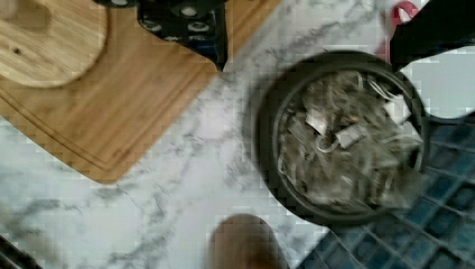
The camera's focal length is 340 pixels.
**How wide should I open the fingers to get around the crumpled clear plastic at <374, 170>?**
0.123 metres

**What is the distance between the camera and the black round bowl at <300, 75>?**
0.294 metres

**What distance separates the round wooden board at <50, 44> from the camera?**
0.364 metres

